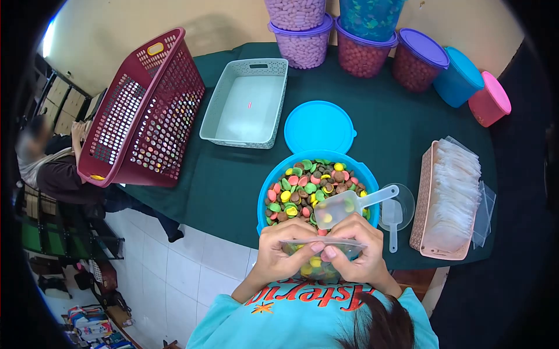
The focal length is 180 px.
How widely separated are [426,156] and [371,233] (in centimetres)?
41.3

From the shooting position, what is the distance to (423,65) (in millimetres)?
370

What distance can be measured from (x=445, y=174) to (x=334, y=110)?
382mm

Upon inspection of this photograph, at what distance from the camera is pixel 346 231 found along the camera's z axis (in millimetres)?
175

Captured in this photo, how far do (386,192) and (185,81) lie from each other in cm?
64.7

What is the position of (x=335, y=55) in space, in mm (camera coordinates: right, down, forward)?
(197, -431, 561)

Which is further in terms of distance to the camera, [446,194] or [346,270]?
[446,194]

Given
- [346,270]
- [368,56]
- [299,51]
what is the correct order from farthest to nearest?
[299,51] > [368,56] > [346,270]

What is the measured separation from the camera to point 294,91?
0.57 metres

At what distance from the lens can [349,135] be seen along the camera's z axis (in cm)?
48.2

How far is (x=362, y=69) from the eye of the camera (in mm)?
496

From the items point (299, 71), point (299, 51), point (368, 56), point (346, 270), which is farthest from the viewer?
point (299, 71)

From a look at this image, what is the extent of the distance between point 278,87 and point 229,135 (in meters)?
0.24

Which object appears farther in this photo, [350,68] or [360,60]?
[350,68]

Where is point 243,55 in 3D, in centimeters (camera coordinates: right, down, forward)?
(-18.4, -51.0, 67.1)

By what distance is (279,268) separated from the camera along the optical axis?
0.18 metres

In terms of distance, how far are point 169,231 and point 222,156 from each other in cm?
101.5

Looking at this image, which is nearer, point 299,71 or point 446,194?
point 446,194

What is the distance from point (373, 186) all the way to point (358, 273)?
16.0 cm

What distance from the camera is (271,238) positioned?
188 millimetres

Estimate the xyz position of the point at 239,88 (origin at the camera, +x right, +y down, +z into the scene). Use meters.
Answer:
(-0.164, -0.294, 0.597)

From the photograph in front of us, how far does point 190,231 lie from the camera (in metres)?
1.28

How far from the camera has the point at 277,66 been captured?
0.54 meters
